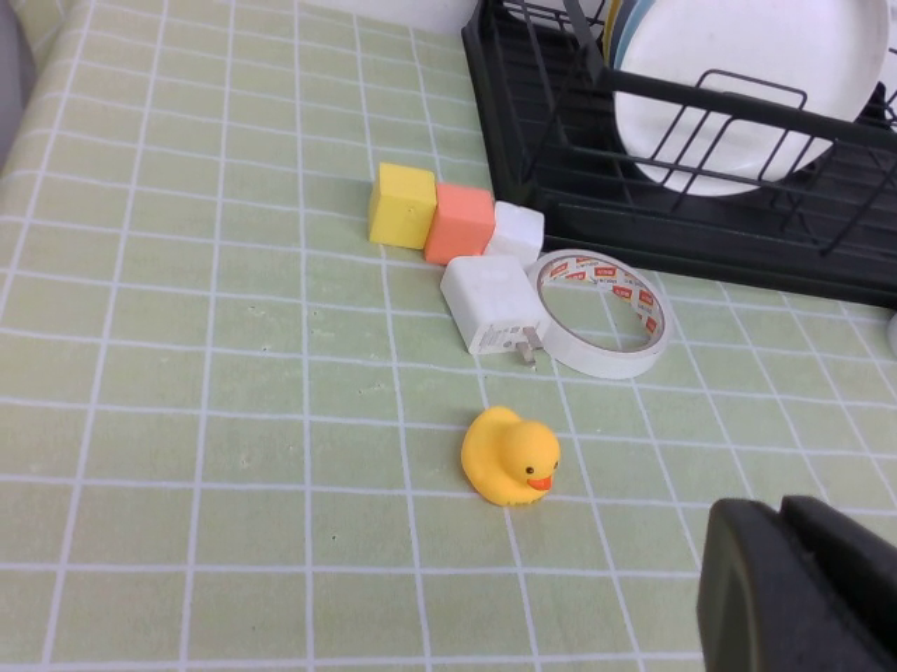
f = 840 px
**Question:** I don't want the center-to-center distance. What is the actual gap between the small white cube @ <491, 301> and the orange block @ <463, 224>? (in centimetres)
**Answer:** 1.3

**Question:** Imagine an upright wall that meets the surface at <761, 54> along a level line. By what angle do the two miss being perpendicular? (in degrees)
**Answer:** 74

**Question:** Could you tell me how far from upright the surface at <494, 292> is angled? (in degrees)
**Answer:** 89

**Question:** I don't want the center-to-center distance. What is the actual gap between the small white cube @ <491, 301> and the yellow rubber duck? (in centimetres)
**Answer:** 5.3

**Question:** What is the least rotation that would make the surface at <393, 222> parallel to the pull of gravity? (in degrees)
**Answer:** 3

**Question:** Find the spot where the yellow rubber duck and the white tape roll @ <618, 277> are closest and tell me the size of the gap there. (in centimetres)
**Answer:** 7.3

